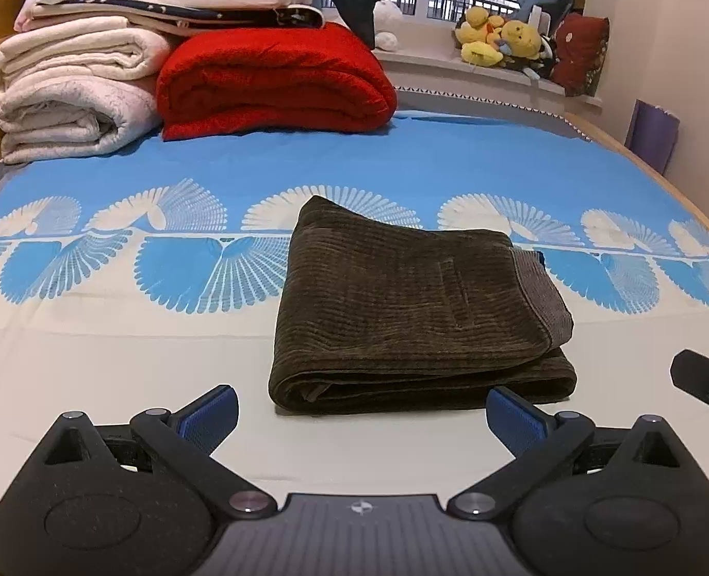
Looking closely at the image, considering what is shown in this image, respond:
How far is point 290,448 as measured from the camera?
304 mm

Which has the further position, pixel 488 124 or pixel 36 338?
pixel 488 124

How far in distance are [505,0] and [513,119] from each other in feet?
3.82

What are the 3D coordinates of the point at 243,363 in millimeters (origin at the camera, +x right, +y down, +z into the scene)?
(-113, 75, 370)

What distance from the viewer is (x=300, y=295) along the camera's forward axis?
36.4 cm

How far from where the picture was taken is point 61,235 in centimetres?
51.6

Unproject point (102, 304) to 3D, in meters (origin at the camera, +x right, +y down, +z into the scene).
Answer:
(-0.323, 0.019, 0.413)

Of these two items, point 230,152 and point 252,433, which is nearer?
point 252,433

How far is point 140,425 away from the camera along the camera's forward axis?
0.08m

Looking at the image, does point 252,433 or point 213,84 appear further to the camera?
point 213,84

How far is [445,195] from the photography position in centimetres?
65.9

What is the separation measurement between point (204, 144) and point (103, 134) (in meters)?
0.28

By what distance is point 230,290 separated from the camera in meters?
0.45

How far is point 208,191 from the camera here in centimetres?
62.6

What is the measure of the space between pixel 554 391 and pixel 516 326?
84 mm

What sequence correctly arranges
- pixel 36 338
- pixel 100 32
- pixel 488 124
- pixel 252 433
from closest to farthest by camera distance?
pixel 252 433
pixel 36 338
pixel 100 32
pixel 488 124

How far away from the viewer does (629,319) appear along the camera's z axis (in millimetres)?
448

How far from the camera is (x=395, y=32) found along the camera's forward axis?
117.1 centimetres

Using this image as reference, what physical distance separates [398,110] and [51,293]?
0.95m

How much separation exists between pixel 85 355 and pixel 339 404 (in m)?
0.30

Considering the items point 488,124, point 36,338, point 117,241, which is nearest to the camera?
point 36,338

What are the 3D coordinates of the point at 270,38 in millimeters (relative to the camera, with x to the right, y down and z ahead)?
(-189, -551, 703)

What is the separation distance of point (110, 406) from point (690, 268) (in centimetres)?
97.2
